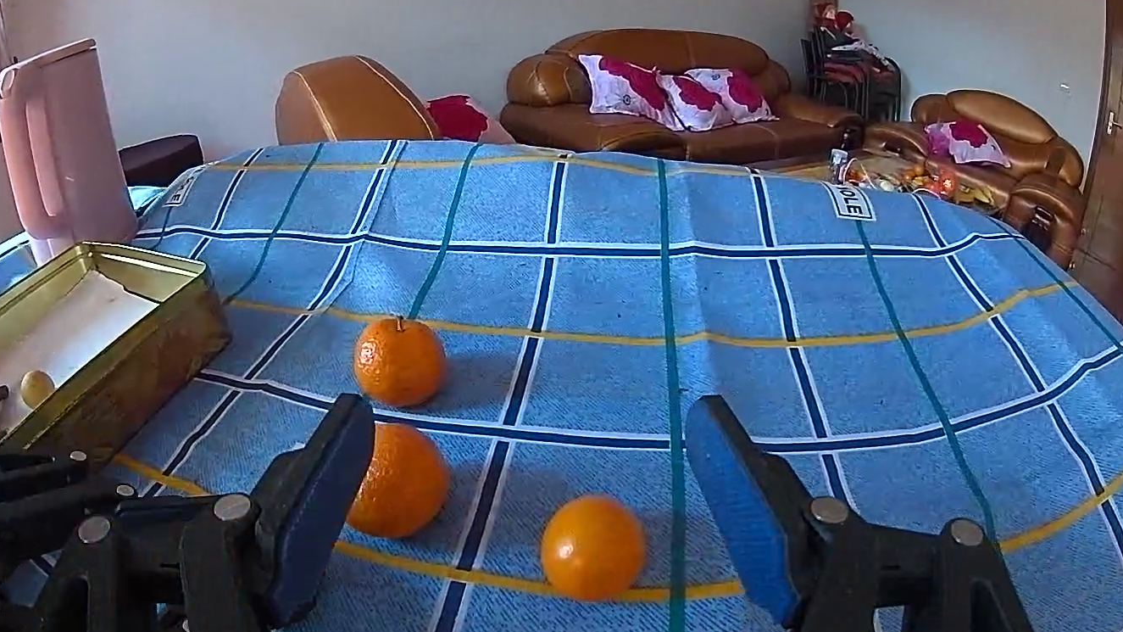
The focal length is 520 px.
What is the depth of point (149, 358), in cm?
22.8
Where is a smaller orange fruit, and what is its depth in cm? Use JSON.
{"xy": [401, 355], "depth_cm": 23.9}
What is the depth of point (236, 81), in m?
2.08
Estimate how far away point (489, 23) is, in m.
2.54
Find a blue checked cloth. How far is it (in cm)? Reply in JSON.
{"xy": [928, 371], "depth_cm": 23.1}
